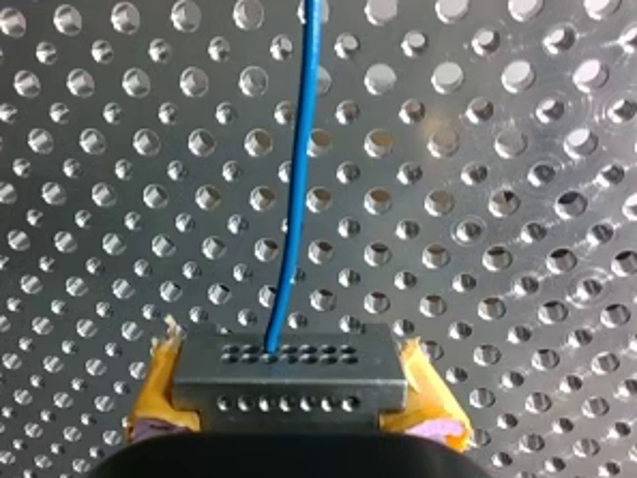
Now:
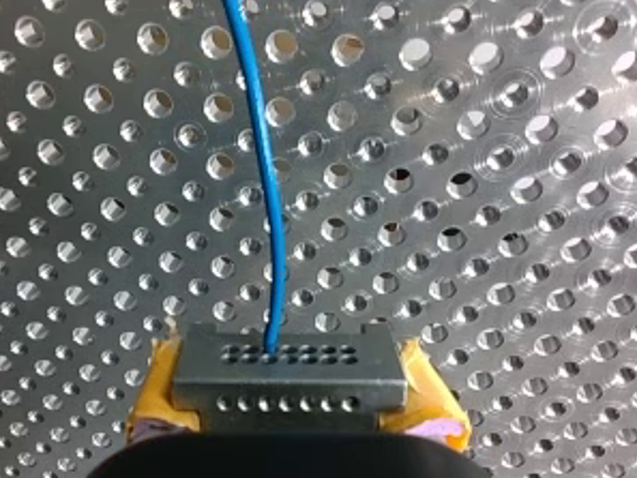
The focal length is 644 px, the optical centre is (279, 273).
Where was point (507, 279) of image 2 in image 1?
out of view
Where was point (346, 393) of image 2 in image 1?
moved
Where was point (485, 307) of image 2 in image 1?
out of view
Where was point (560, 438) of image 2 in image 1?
out of view
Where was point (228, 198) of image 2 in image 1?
[501, 288]
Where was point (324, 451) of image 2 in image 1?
on the gripper
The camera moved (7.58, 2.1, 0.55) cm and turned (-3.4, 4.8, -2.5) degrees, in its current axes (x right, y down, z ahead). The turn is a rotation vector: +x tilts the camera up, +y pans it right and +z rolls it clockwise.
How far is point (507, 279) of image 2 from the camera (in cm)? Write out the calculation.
Same point in image 1: out of view, so can't triangulate
Depth by eye ~ 22.6 cm
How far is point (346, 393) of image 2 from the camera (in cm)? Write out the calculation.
Same point in image 1: it moved, so can't triangulate
Depth by eye ~ 12.2 cm
